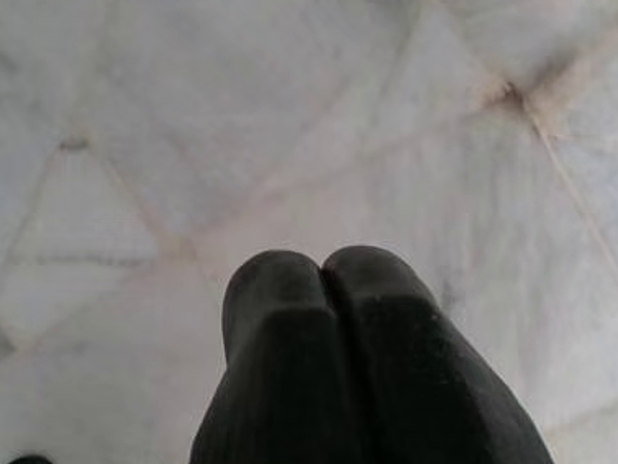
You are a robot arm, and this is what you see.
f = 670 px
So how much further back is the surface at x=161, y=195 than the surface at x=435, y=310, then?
60.9 centimeters
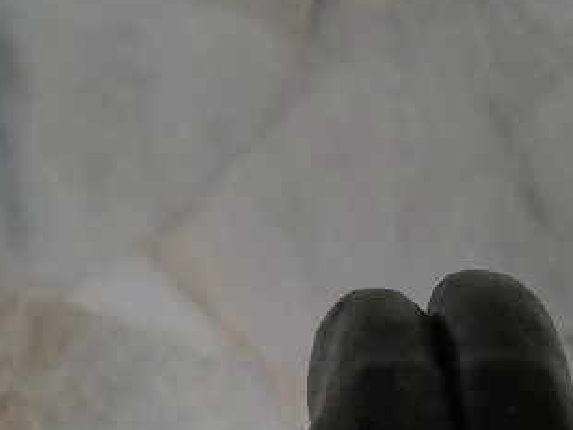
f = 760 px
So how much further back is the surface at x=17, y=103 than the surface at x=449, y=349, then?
64.8 centimeters
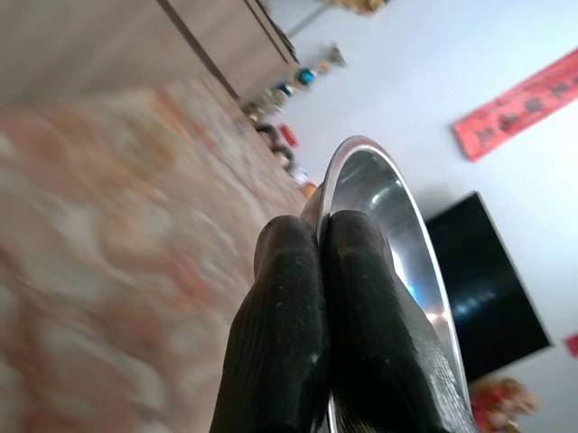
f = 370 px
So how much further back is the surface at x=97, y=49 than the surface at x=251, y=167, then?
25.2 centimeters
